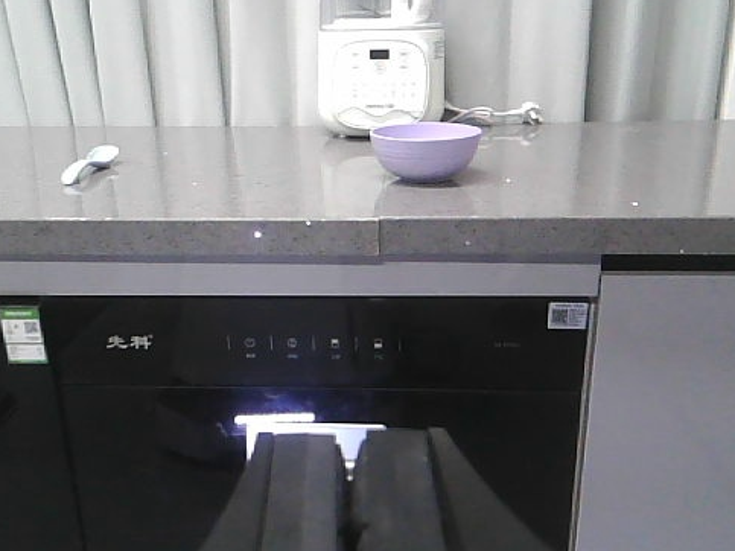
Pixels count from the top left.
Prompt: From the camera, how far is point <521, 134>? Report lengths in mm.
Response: 1224 millimetres

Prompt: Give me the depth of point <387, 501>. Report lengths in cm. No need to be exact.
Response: 10 centimetres

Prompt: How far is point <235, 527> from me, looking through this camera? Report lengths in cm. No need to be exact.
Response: 9 centimetres

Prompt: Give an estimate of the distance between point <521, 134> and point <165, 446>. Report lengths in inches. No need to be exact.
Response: 29 inches

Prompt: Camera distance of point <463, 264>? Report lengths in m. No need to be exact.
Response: 0.78 metres

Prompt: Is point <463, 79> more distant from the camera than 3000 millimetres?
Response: nope

